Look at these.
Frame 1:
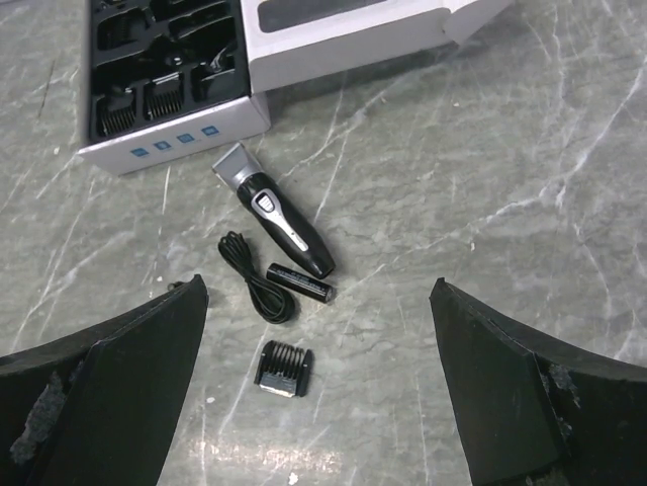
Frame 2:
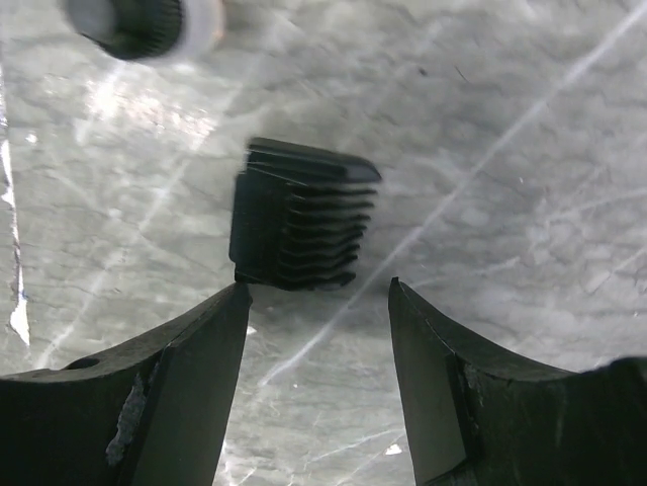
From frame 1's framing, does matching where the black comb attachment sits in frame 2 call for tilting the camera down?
yes
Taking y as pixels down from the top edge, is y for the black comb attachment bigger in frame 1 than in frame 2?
yes
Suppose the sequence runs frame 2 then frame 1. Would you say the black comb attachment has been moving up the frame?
no
